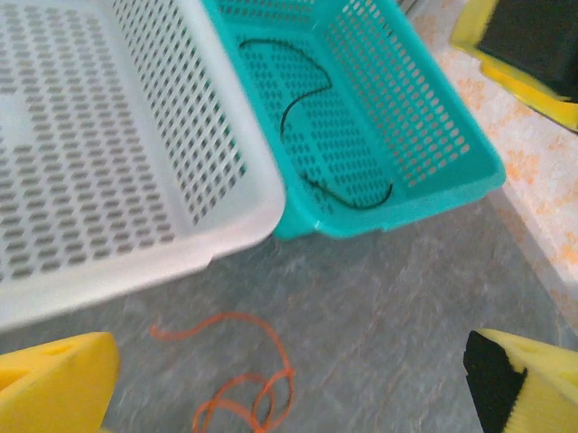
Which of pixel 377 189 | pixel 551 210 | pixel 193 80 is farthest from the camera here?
pixel 551 210

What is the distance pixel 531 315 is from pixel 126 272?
480mm

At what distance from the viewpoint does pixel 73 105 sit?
29.4cm

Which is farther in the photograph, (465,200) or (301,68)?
(301,68)

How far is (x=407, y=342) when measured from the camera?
341 millimetres

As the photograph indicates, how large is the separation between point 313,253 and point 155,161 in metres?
0.165

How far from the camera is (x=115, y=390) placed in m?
0.227

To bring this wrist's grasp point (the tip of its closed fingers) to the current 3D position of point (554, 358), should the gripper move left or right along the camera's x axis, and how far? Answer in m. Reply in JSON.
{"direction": "right", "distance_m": 0.055}

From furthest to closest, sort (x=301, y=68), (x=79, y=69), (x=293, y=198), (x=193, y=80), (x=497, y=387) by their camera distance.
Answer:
1. (x=301, y=68)
2. (x=79, y=69)
3. (x=193, y=80)
4. (x=293, y=198)
5. (x=497, y=387)

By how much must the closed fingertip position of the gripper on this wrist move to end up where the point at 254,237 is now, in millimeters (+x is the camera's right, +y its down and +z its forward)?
(-18, -23, 105)

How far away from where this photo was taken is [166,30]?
0.284 meters

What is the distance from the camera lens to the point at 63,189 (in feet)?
0.857

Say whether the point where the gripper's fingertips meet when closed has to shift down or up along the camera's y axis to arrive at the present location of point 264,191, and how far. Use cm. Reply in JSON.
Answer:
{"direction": "up", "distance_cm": 5.0}

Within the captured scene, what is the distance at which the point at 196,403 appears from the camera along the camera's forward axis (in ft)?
0.796

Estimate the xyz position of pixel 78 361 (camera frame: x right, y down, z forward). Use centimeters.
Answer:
(-4.6, 3.2, 7.9)

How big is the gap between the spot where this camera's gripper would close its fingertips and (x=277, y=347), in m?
0.204

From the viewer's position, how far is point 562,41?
0.120 metres

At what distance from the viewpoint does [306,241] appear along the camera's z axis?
1.122 feet

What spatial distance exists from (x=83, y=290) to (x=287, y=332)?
0.180 m

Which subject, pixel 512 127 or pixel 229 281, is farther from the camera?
pixel 512 127

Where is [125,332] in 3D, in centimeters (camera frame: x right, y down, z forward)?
(-10.9, 7.9, 24.4)

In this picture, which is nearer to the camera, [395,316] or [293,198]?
[293,198]

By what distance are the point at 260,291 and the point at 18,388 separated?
239 mm

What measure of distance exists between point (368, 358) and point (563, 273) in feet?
1.275

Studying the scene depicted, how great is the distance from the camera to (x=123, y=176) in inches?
11.24

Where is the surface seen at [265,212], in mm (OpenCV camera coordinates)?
(-11, -3, 209)

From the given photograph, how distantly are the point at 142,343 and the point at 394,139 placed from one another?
34.9 cm
